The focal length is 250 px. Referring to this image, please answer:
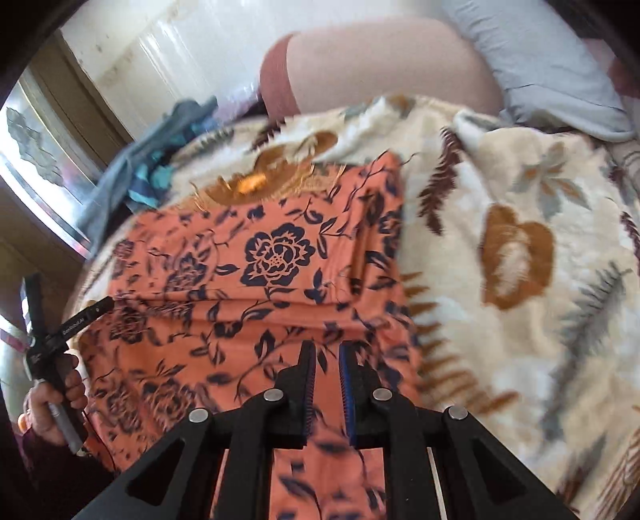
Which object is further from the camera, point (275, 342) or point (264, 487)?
point (275, 342)

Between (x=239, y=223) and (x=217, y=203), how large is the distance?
94 mm

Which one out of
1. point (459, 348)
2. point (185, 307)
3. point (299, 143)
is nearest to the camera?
point (459, 348)

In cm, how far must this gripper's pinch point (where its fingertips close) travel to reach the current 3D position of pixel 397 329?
6.3

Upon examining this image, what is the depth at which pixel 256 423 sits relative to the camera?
0.205 feet

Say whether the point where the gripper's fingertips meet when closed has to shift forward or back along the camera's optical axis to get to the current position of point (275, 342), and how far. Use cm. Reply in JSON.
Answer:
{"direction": "forward", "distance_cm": 6.8}

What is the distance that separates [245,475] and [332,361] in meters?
0.14

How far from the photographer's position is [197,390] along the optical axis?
0.602 feet

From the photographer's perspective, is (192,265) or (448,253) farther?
(192,265)

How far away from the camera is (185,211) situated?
32.3cm

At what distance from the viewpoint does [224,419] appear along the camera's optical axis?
0.225 feet

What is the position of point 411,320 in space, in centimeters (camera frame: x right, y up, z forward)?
(6.2, -2.7, 16.9)

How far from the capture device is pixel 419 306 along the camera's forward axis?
185mm

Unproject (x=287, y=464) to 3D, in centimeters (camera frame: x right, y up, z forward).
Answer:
(-2.7, -12.9, 13.9)

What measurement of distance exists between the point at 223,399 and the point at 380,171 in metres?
0.25

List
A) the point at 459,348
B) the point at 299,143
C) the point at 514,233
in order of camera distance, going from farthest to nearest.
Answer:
the point at 299,143 > the point at 514,233 > the point at 459,348

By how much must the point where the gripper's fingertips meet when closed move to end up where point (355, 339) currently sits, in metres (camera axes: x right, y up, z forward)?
(0.022, -0.005, 0.050)

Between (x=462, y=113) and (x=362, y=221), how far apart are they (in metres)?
0.24

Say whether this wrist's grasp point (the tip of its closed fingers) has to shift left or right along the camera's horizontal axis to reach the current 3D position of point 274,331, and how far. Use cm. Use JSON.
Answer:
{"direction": "left", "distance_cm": 4.3}

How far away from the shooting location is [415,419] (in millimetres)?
62

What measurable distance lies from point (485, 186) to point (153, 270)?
1.390ft

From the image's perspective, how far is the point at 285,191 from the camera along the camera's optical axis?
11.53 inches

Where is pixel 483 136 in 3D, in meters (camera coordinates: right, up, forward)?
(0.184, 0.169, 0.202)

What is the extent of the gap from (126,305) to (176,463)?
0.33 meters

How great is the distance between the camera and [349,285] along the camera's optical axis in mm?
189

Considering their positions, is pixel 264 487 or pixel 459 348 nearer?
pixel 264 487

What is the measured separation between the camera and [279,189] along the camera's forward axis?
298 millimetres
